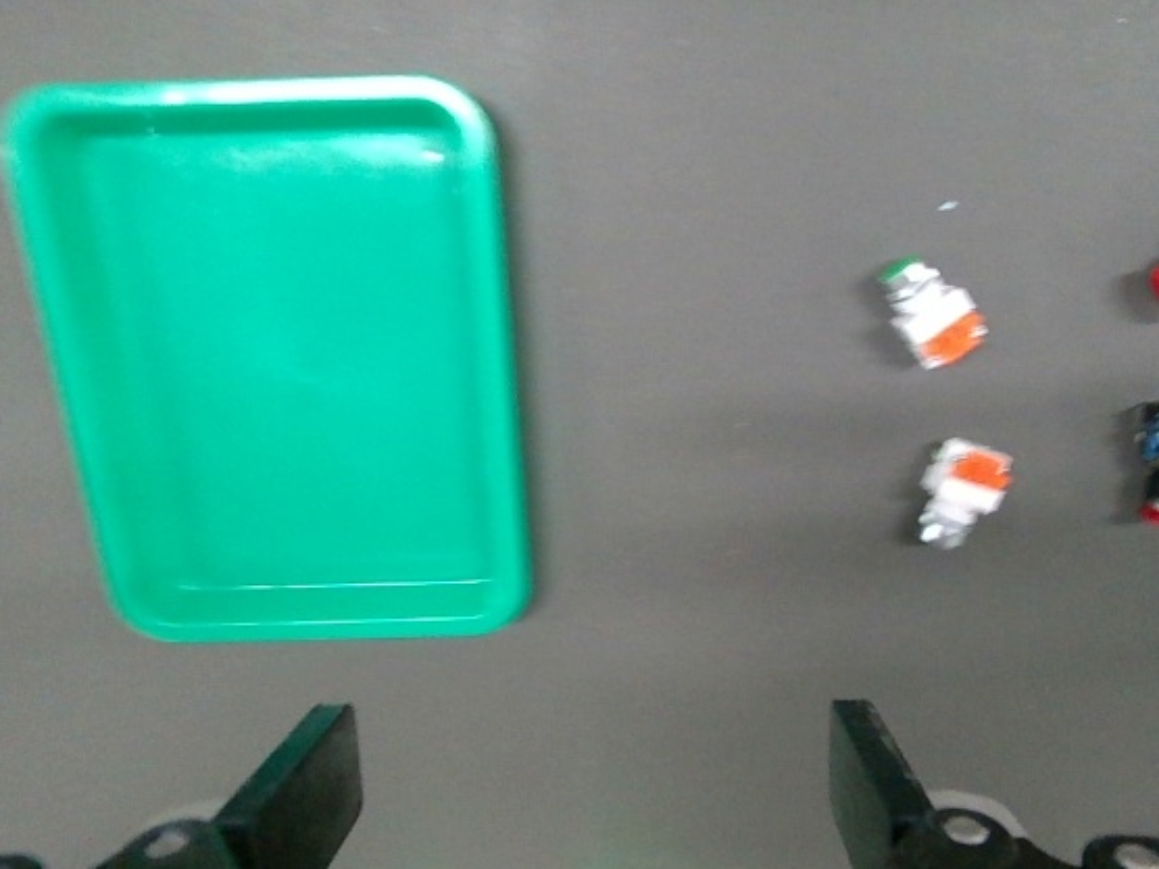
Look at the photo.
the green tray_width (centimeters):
26.6
